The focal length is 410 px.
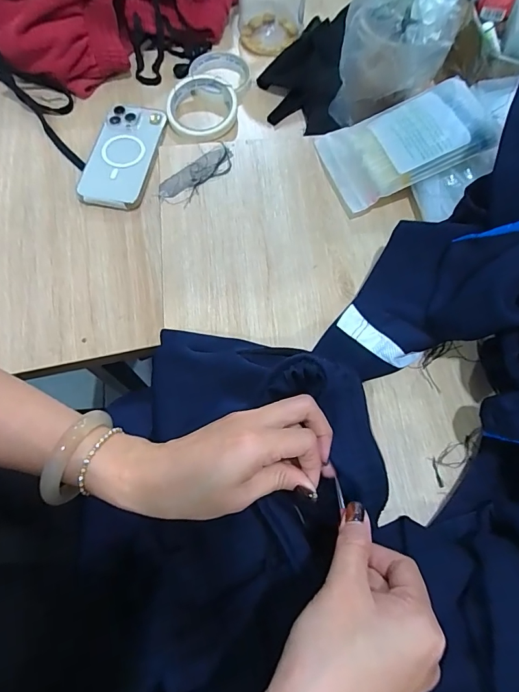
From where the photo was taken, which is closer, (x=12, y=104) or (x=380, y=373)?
(x=380, y=373)

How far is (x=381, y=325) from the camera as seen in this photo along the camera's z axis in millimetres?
394

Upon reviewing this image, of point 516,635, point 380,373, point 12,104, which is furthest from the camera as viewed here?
point 12,104

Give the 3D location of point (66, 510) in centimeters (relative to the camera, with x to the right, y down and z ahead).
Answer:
(-15.8, 13.4, 33.3)

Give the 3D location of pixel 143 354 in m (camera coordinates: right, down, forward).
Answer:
(-0.127, 0.010, 0.448)

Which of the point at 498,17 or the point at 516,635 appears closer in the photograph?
the point at 516,635

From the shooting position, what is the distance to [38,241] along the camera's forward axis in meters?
0.491

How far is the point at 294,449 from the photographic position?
273 mm

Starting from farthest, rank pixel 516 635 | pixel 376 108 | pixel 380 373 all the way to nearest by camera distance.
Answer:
pixel 376 108 → pixel 380 373 → pixel 516 635

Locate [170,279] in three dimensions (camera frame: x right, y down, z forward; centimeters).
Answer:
(-9.5, -7.1, 43.5)

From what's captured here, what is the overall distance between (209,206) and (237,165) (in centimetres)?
6.9

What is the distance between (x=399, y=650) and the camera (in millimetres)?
195

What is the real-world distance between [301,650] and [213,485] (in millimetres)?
101

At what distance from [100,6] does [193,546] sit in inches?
25.89

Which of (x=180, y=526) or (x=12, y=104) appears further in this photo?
(x=12, y=104)

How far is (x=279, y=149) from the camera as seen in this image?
48.9 centimetres

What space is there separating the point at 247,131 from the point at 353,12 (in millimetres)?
182

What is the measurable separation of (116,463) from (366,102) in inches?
18.67

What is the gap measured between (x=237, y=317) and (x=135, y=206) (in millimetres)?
216

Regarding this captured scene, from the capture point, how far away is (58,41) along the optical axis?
0.526m

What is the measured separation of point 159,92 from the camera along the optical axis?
59.9cm

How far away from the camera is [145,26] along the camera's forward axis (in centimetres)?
57.8

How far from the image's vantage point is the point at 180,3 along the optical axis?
0.578 meters
